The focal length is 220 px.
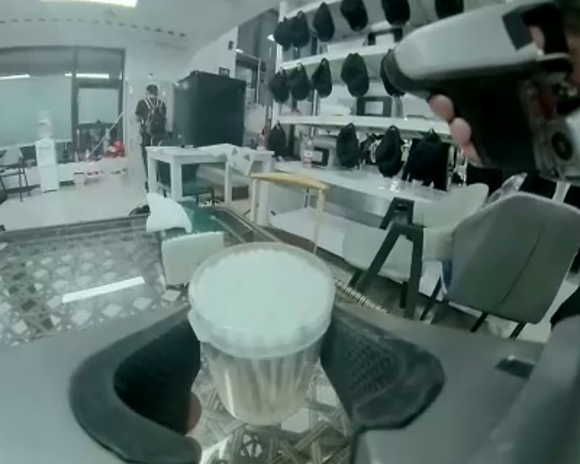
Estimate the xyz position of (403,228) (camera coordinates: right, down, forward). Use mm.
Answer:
(406, -6, 756)

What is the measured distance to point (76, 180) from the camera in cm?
264.3

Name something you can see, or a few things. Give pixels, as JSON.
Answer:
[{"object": "cotton swab container", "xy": [254, 382]}]

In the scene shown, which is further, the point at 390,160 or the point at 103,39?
the point at 103,39

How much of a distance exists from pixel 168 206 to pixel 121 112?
457.7cm

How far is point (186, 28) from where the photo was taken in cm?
265.0

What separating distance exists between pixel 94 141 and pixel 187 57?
2.557 metres

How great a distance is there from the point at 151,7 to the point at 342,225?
4138 mm

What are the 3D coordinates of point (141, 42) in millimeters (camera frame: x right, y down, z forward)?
(-2702, -3511, 2584)

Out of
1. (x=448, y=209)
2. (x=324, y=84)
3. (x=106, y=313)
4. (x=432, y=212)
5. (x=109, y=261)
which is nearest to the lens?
(x=106, y=313)

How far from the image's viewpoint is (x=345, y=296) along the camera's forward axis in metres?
0.324

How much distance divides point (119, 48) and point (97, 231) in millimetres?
4801

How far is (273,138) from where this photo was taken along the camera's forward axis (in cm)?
160.8

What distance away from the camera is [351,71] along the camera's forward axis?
1057 millimetres

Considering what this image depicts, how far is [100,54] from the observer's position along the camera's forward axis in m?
2.270

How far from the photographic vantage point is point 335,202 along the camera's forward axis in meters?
2.250

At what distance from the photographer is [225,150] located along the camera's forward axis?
129.0 centimetres
